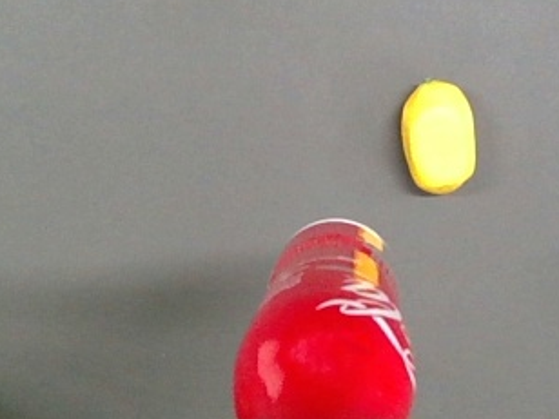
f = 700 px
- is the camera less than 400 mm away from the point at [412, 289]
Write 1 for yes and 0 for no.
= 0
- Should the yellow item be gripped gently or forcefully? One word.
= Gently
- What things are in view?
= A shiny red container with white lettering and a yellow lemon-like object are on a grey surface.
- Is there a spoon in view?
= No, there is no spoon in view.
